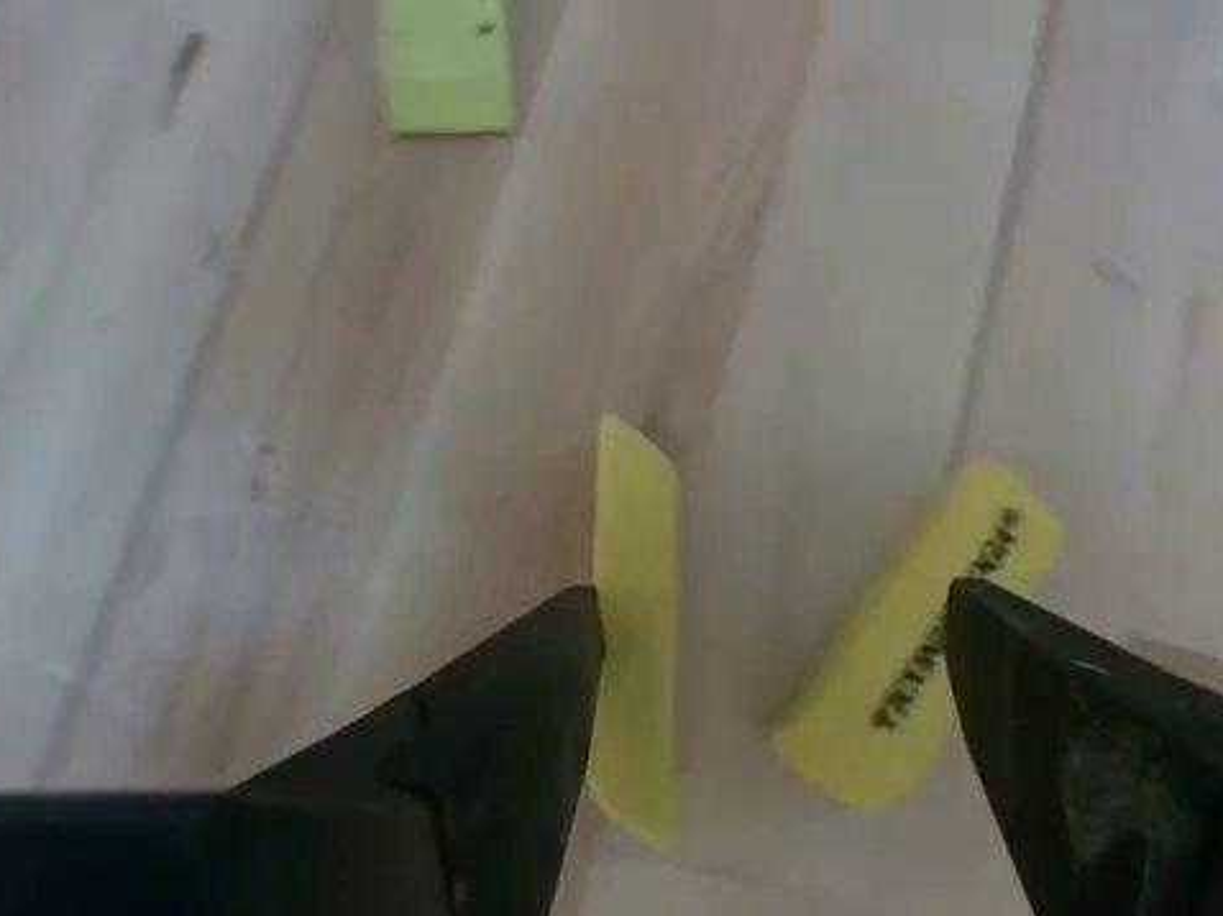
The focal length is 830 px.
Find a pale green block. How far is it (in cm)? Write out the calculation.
Location: (441, 49)
Edge pixels: (382, 67), (510, 67)
Span in pixels = 510 - 382 = 128 px
Physical span ≈ 2.0 cm
Distance from the camera = focal length × physical span / span in pixels = 830 × 2.0 / 128 = 13.0 cm
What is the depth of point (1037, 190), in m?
0.16
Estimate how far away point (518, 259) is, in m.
0.14
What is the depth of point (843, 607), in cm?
14.2
